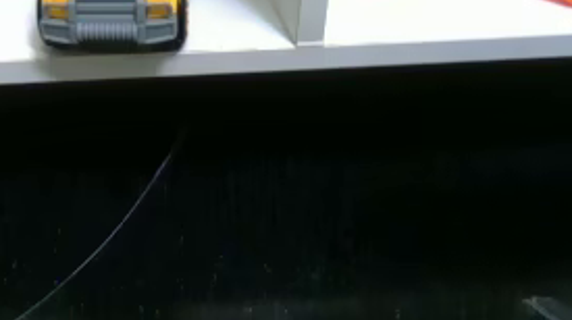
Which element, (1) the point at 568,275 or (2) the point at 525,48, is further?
(1) the point at 568,275

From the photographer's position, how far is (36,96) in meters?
0.438

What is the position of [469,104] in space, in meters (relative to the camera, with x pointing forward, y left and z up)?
(0.482, -0.118, 0.037)

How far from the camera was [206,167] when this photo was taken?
39.4 centimetres

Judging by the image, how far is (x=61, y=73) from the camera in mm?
283

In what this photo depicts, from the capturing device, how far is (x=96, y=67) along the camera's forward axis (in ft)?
0.937

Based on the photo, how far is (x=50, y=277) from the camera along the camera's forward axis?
30.7cm

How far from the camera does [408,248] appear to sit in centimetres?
35.6

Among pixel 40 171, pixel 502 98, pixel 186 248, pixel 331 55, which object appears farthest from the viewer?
pixel 502 98

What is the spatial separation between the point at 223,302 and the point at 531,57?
178 millimetres

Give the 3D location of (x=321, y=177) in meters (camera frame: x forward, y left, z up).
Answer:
(0.398, -0.018, -0.010)

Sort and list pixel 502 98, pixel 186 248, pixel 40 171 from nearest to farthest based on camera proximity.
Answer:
pixel 186 248 < pixel 40 171 < pixel 502 98

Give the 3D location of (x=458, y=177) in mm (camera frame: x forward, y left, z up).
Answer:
(411, -94, -9)

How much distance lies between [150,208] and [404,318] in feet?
0.446

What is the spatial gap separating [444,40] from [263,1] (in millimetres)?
87

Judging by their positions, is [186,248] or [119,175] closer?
[186,248]

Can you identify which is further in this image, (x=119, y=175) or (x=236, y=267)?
(x=119, y=175)

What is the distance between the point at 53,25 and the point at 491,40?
0.193 meters

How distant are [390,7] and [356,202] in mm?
107

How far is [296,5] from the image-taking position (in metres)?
0.304

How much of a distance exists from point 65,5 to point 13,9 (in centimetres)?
7.9

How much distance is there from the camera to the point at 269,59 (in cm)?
30.2

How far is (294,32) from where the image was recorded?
308mm
